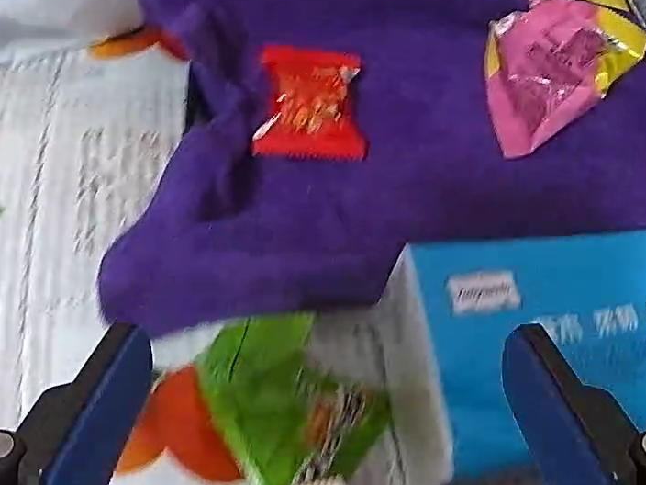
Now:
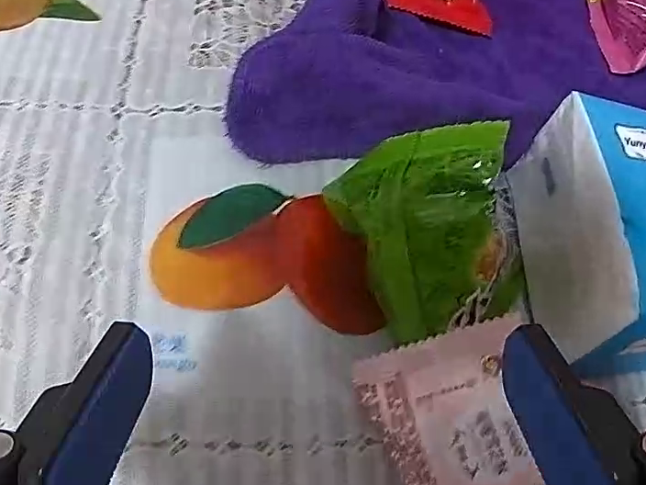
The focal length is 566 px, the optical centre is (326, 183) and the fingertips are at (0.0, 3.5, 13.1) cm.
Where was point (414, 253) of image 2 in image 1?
[248, 435]
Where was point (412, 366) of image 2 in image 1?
out of view
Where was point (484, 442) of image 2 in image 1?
out of view
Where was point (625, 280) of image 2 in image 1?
[443, 443]
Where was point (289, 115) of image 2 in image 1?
[152, 302]
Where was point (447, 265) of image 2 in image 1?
[275, 441]
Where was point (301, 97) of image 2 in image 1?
[157, 290]
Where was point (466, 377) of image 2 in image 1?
out of view
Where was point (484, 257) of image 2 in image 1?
[310, 430]
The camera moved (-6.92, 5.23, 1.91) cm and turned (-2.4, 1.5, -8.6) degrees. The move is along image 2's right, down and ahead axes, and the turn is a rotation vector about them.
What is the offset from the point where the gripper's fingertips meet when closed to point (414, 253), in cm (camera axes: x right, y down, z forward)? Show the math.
In image 1: (248, 435)
Lens distortion: significant, but it mostly cancels in the depth
Without the rotation = (248, 435) rotated by (2.4, -1.5, 8.6) degrees = (200, 393)
Parallax in x = 200 − 414 = -214 px
Pixels from centre = 200 − 326 = -126 px
Depth = (focal length × move right − pixels from centre × move ahead) / parallax = (566 × (-6.92) − (-126) × 1.91) / (-214) = (-3916.72 − (-240.66)) / (-214) = -3676.06 / (-214) = 17.2 cm
Right of the camera = (x − centre x) × depth / focal length = (414 − 326) × 17.2 / 566 = 2.7 cm
Down from the camera = (y − centre y) × depth / focal length = (253 − 183) × 17.2 / 566 = 2.1 cm
From the fingertips = (right, down, depth) − fingertips = (2.7, 2.1, 17.2) − (0.0, 3.5, 13.1) = (2.7, -1.4, 4.1) cm
Between the fingers? no
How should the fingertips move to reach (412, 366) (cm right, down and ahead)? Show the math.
In image 1: out of view, so can't triangulate
Depth ≈ 16.0 cm
Right of the camera ≈ 2.6 cm
Down from the camera ≈ 5.4 cm
From the fingertips = (right, down, depth) − fingertips = (2.6, 5.4, 16.0) − (0.0, 3.5, 13.1) = (2.6, 1.9, 2.9) cm
Between the fingers? no
